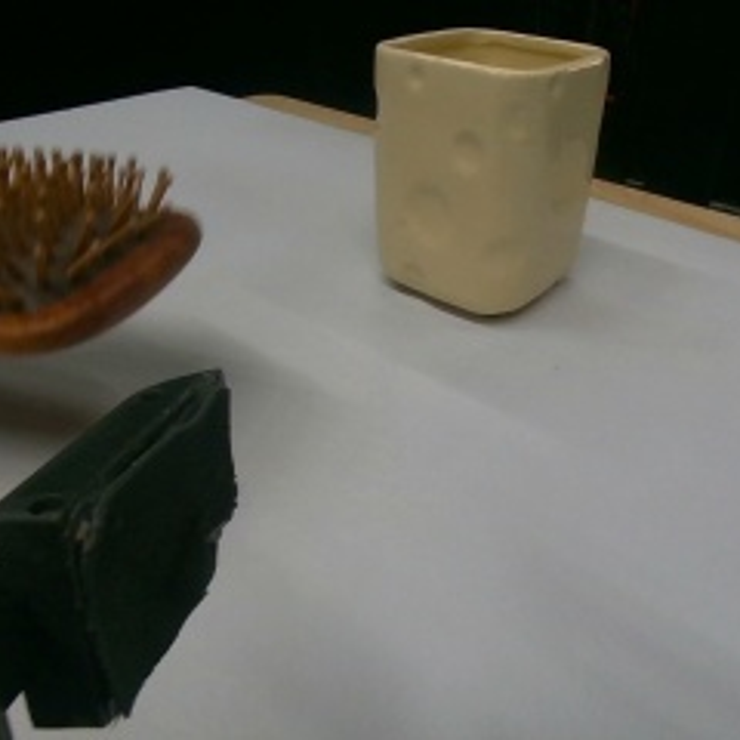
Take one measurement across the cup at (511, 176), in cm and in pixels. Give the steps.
Actual span ≈ 9.7 cm
Endpoints: (376, 157), (589, 187)
Span in the image = √((589 − 376)² + (187 − 157)²) = 215 px
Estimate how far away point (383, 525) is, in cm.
20.9
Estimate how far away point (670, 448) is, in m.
0.246
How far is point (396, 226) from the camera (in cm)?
30.9
